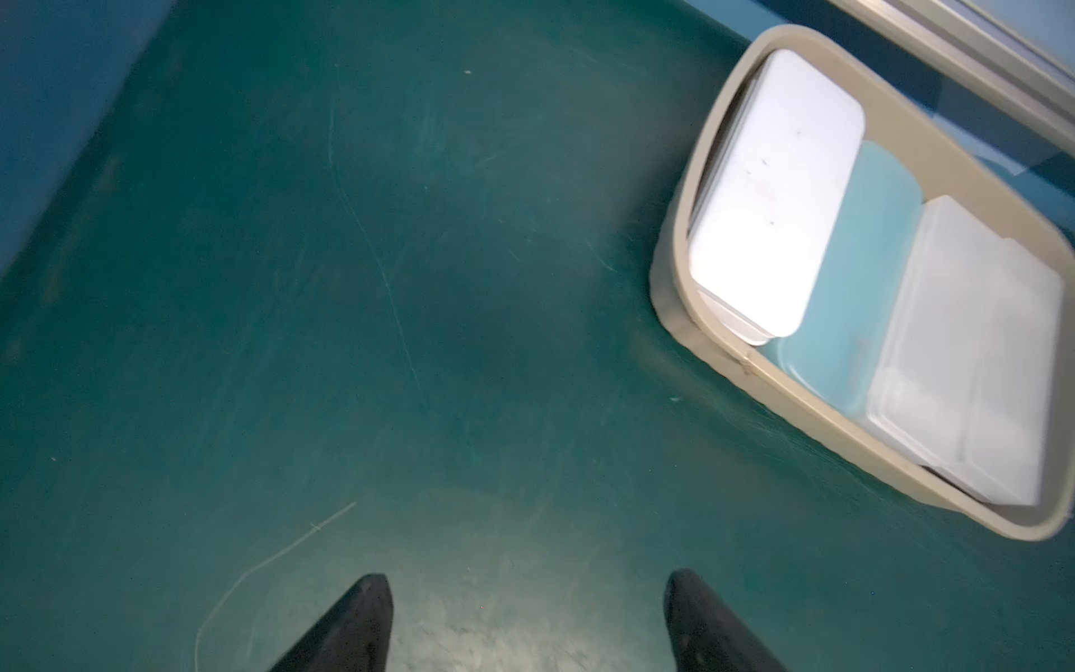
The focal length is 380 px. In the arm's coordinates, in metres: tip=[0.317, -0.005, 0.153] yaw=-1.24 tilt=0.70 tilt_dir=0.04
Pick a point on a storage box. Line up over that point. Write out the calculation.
Storage box: pixel (901, 129)
Spot straight below the gripper: (479, 483)
Gap right in the picture ≈ 0.317 m
Gap up in the picture ≈ 0.241 m
Picture right, in the arm's axes = (cos(yaw), sin(yaw)) = (cos(-1.24), sin(-1.24)) = (0.325, -0.946)
Picture up, in the arm's axes = (-sin(yaw), cos(yaw)) = (0.946, 0.325)
Move = gap right × picture right + gap up × picture up = 0.317 × (0.325, -0.946) + 0.241 × (0.946, 0.325) = (0.331, -0.222) m
Goal = tip + move = (0.317, -0.005) + (0.331, -0.222) = (0.648, -0.227) m
Length of the move = √(0.331² + (-0.222)²) = 0.399 m
Lined up to begin with (within 0.02 m)? 0.399 ≥ 0.02, so no
